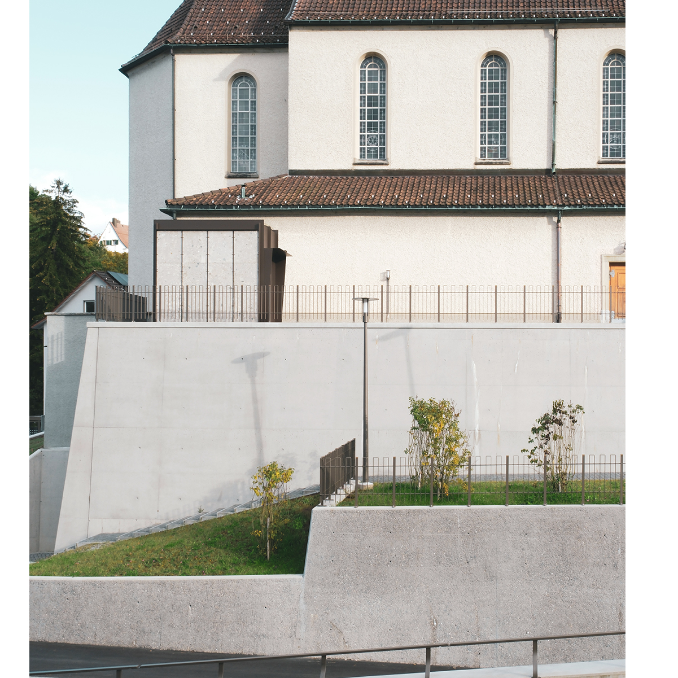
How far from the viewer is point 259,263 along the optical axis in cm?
2093

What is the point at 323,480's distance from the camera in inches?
644

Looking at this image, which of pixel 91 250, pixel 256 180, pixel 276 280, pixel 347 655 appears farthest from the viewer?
pixel 91 250

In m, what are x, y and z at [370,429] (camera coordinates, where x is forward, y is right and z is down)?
(19.76, 0.75, 2.19)

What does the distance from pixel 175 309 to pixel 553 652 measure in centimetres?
1184

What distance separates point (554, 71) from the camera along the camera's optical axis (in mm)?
25997

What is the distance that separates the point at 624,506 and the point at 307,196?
1292 cm

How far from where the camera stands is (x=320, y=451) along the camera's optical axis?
19630 mm

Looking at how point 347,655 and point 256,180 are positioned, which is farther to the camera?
point 256,180

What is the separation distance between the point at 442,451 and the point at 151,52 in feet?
63.1

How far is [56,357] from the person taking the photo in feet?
84.1

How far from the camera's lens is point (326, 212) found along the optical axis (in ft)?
77.9

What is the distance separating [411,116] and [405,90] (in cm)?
87

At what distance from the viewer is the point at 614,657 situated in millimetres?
15292

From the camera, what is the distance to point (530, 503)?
16197 millimetres

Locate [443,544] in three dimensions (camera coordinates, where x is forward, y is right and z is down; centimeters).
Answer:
(1573, 200, 393)

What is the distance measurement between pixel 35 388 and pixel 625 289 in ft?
103

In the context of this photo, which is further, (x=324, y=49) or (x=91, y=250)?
(x=91, y=250)

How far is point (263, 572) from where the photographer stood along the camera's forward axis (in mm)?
16360

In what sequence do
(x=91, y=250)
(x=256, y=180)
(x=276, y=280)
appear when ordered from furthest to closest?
(x=91, y=250) > (x=256, y=180) > (x=276, y=280)

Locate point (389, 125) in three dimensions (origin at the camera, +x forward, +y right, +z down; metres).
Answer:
(26.07, 1.62, -6.84)

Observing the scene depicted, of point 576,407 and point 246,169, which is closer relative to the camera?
point 576,407

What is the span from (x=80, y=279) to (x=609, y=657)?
39.2m
